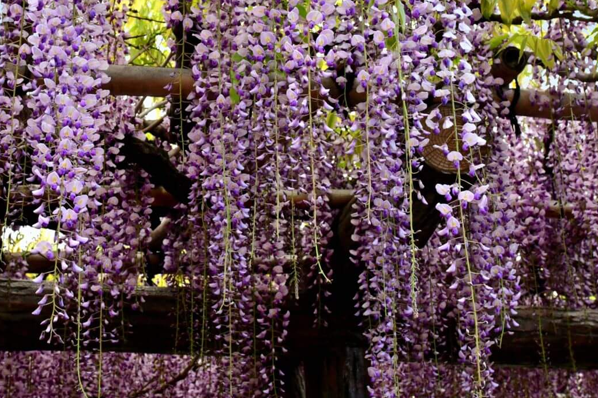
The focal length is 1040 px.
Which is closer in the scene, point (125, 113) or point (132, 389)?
point (125, 113)

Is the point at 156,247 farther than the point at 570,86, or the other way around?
the point at 156,247

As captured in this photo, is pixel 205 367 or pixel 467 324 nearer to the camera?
pixel 467 324

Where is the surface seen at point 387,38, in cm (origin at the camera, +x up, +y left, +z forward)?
(45, -25, 287)

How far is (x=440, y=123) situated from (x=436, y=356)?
55.9 inches

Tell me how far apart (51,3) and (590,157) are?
240 cm

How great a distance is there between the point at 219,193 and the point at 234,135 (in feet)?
0.66

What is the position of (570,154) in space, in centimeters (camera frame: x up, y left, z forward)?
(18, -109, 420)

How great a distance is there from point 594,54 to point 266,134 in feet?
4.32

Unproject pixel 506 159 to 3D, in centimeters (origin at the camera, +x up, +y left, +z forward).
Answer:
(13, -70, 355)

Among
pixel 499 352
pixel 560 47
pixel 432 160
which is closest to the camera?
pixel 432 160

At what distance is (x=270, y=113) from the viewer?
306cm

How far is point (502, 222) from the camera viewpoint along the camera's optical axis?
3258 millimetres

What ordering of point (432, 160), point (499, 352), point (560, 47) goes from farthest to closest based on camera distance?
point (499, 352) → point (560, 47) → point (432, 160)

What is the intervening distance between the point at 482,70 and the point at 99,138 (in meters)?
1.21

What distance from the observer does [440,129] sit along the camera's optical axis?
289cm

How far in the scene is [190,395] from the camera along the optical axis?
206 inches

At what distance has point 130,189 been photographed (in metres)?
3.79

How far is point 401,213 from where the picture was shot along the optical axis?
9.62 ft

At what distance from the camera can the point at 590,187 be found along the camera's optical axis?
4238 mm

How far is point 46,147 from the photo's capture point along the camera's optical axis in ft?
8.79

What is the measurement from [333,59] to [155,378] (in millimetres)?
2266

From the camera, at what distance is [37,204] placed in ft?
11.7
